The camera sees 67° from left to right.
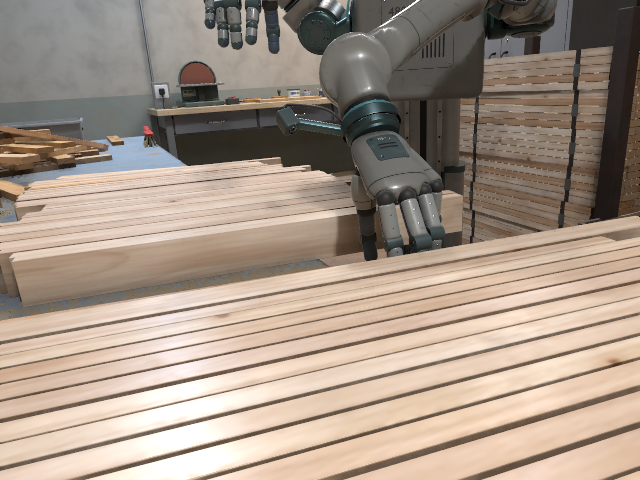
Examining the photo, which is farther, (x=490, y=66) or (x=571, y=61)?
(x=490, y=66)

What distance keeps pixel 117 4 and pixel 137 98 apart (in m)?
0.627

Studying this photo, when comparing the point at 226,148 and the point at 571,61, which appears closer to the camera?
the point at 571,61

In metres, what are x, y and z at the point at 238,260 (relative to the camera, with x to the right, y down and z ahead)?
(-0.095, 0.024, 0.567)

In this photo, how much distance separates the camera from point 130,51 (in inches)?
136.09

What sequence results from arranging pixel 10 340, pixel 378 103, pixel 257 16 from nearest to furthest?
pixel 10 340 < pixel 378 103 < pixel 257 16

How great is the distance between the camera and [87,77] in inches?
133.44

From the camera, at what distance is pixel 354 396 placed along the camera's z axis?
240 mm

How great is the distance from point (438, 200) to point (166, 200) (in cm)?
43.4

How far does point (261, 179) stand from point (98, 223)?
312mm

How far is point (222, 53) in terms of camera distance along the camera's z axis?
371.3cm

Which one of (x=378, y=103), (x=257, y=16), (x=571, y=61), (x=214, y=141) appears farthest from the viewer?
(x=214, y=141)

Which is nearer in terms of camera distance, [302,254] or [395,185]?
[395,185]

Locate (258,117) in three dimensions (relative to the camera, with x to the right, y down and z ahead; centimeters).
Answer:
(-42.9, -85.5, 338.4)

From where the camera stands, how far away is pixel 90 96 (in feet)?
11.241

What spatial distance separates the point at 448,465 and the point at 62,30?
385.0 centimetres

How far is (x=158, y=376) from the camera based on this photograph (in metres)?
0.267

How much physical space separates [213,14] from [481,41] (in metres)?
0.588

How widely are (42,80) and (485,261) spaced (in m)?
3.684

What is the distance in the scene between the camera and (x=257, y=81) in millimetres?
3875

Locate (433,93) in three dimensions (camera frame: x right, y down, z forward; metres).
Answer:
(0.233, -0.300, 0.994)

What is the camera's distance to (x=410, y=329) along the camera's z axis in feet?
0.990

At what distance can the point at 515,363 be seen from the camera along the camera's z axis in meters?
0.260
